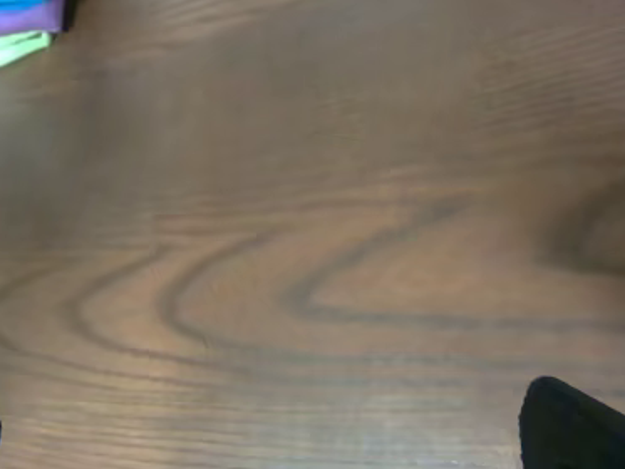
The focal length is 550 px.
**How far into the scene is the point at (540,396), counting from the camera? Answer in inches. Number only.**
3.8

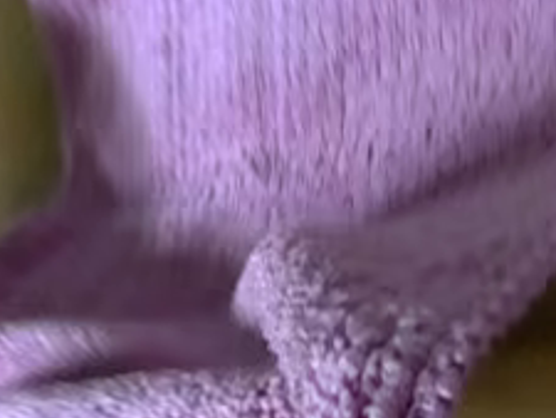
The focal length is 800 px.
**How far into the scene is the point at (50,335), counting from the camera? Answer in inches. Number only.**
10.0

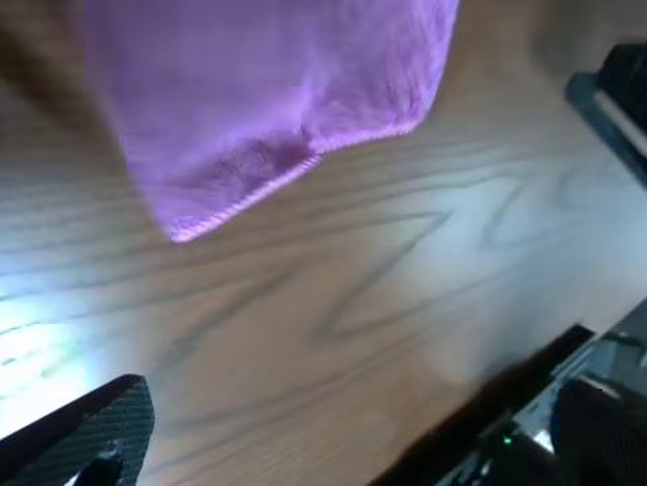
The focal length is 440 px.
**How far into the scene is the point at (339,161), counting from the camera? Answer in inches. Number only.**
7.7

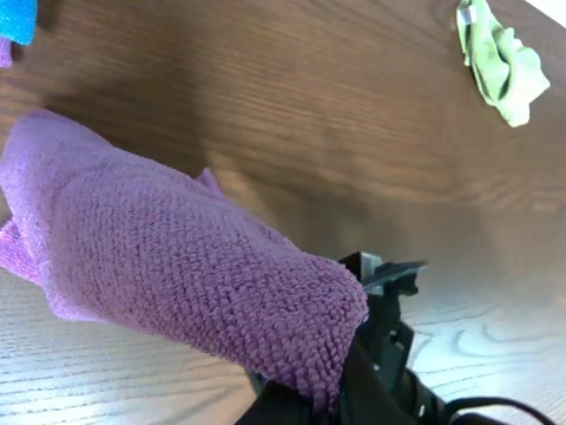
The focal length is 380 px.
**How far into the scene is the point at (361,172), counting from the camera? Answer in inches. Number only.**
17.0

